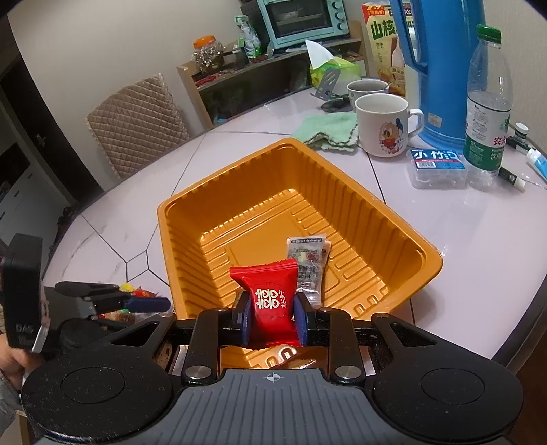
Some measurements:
Prompt: Estimate the real-world distance between the spot at x=257, y=97 and the cartoon mug at x=384, y=124.
Response: 1.241 m

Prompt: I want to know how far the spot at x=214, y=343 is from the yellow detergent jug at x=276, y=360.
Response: I can't see the yellow detergent jug here.

